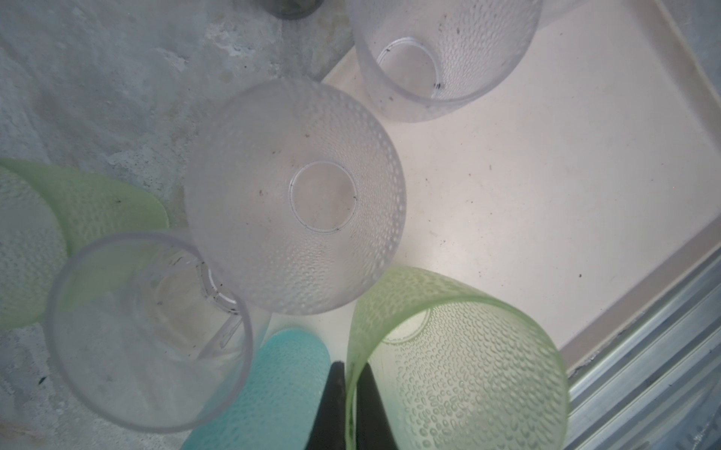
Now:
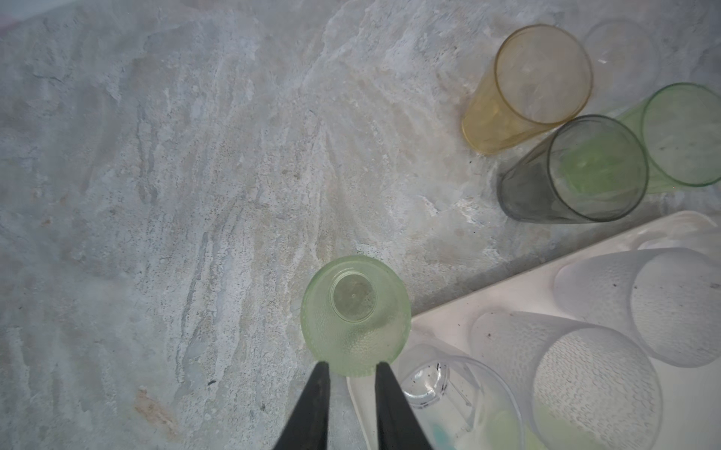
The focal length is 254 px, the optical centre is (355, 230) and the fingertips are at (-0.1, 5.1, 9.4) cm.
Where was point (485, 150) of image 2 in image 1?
out of view
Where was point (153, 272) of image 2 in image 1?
out of view
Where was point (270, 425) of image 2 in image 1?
[126, 389]
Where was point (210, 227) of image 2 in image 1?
out of view
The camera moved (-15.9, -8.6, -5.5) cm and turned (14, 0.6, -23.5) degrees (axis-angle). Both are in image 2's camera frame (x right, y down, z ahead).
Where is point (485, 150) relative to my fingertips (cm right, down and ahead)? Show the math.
Match in image 1: out of view, so can't triangulate
Depth: about 25.1 cm
Right of the camera: about 13.0 cm
Down from the camera: about -7.4 cm
Offset = (right, down, depth) - fingertips = (13.0, -7.4, 25.1) - (-0.1, 5.1, 9.4) = (13.1, -12.5, 15.7) cm
Would the fingertips close on that exact spot? no
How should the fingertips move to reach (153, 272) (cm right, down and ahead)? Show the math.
Match in image 1: out of view, so can't triangulate
Depth: about 24.8 cm
Right of the camera: about -19.7 cm
Down from the camera: about 3.9 cm
Offset = (right, down, depth) - fingertips = (-19.7, 3.9, 24.8) - (-0.1, 5.1, 9.4) = (-19.6, -1.2, 15.4) cm
Would the fingertips close on that exact spot? no
